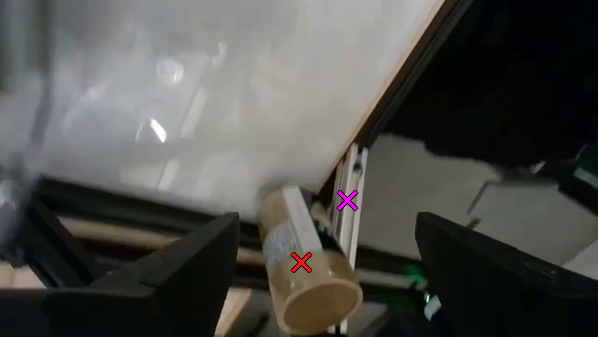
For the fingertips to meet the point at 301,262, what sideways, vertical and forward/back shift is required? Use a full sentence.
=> The gripper-frame move from the fingertips to the point at 301,262 is 1.1 cm to the left, 6.4 cm down and 6.5 cm forward.
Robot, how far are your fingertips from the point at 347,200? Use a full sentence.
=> Distance from the claw tips to the point at 347,200 is estimated at 14.9 cm.
